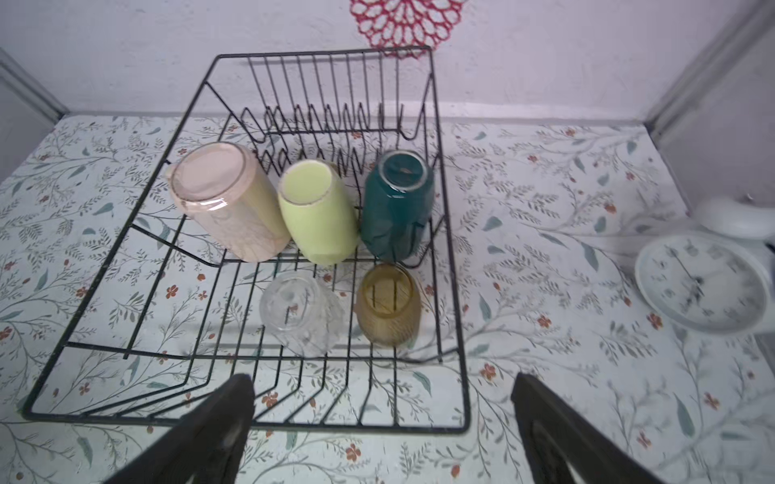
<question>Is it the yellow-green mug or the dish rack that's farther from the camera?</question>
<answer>dish rack</answer>
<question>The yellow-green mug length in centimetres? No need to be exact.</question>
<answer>12</answer>
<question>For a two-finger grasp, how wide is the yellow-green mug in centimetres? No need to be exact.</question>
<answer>7</answer>
